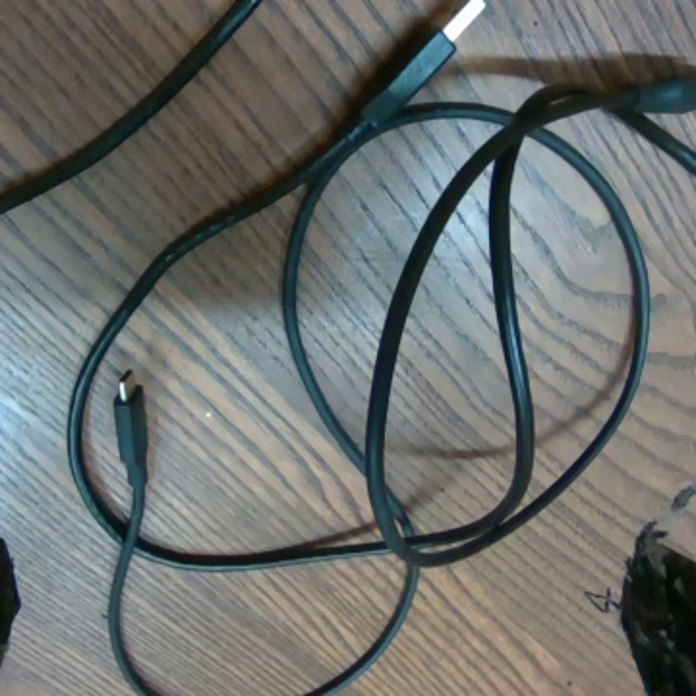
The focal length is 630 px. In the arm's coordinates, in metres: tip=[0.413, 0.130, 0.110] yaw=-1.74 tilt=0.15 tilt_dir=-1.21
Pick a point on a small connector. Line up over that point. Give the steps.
Small connector: pixel (130, 399)
Spot straight below the gripper: (275, 321)
Gap right in the picture ≈ -0.048 m
Gap up in the picture ≈ -0.023 m
Picture right, in the arm's axes = (cos(yaw), sin(yaw)) = (cos(-1.74), sin(-1.74)) = (-0.168, -0.986)
Picture up, in the arm's axes = (-sin(yaw), cos(yaw)) = (0.986, -0.168)
Move = gap right × picture right + gap up × picture up = -0.048 × (-0.168, -0.986) + (-0.023) × (0.986, -0.168) = (-0.015, 0.051) m
Goal = tip + move = (0.413, 0.130) + (-0.015, 0.051) = (0.398, 0.181) m
Distance to move = √((-0.015)² + 0.051²) = 0.053 m
Lined up already (within 0.02 m)? 0.053 ≥ 0.02, so no
